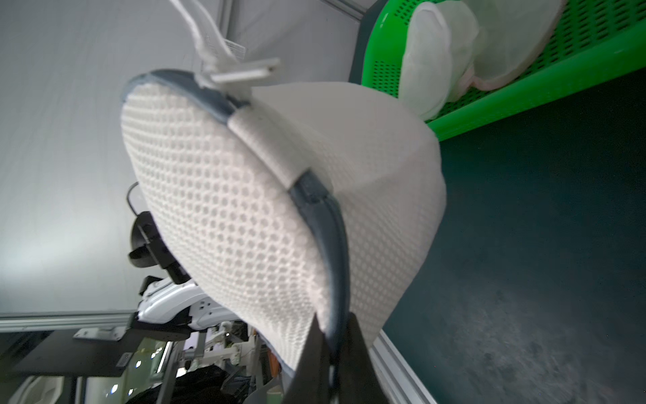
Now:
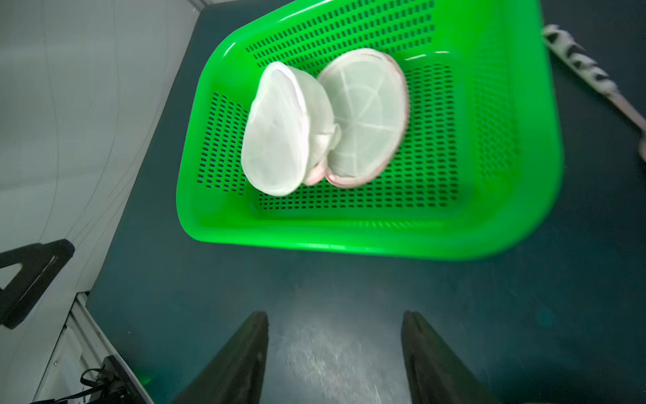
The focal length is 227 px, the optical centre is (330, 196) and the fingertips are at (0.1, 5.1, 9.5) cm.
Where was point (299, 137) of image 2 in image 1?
[443, 56]
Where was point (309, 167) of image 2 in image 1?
[455, 77]
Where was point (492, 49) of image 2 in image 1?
out of view
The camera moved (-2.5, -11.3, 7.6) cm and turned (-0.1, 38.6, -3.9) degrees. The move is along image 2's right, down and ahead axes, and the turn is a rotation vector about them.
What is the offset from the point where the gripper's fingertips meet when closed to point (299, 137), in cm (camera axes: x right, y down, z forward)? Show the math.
Match in image 1: (443, 56)
Lens distortion: small, but non-square pixels can throw off triangulation
Estimated depth ≈ 26.9 cm
Right of the camera ≈ -3.8 cm
Down from the camera ≈ -6.5 cm
Offset = (right, down, depth) − fingertips = (-3.8, -6.5, 26.9) − (0.1, 5.1, 9.5) = (-3.9, -11.6, 17.4) cm
Between the fingers? no
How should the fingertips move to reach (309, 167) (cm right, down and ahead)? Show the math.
Match in image 1: (455, 77)
Lens distortion: small, but non-square pixels can throw off triangulation
Estimated depth ≈ 28.0 cm
Right of the camera ≈ -2.6 cm
Down from the camera ≈ -3.3 cm
Offset = (right, down, depth) − fingertips = (-2.6, -3.3, 28.0) − (0.1, 5.1, 9.5) = (-2.7, -8.4, 18.5) cm
Between the fingers? no
